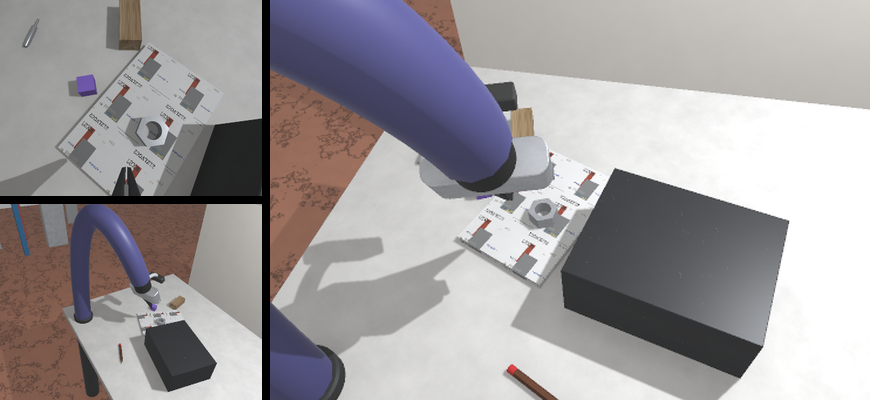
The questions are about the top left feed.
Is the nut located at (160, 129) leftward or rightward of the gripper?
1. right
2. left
1. right
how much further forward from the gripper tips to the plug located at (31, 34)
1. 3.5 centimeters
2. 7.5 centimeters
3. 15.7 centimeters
3. 15.7 centimeters
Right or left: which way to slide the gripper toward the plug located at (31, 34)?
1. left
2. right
1. left
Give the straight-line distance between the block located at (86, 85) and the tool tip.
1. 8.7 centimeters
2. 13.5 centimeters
2. 13.5 centimeters
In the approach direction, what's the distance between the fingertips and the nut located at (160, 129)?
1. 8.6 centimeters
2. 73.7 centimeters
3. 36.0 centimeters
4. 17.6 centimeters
1. 8.6 centimeters
